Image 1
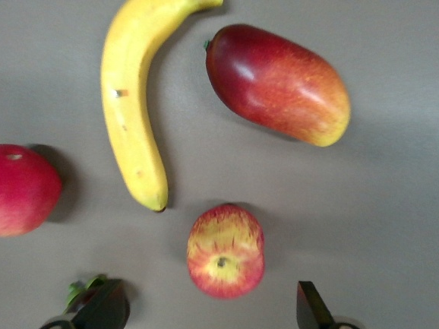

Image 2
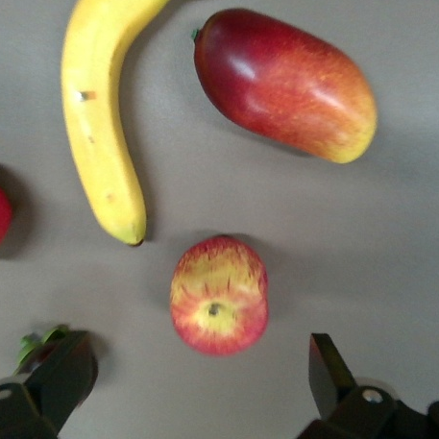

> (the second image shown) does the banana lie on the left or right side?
Left
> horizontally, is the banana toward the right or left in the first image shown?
Left
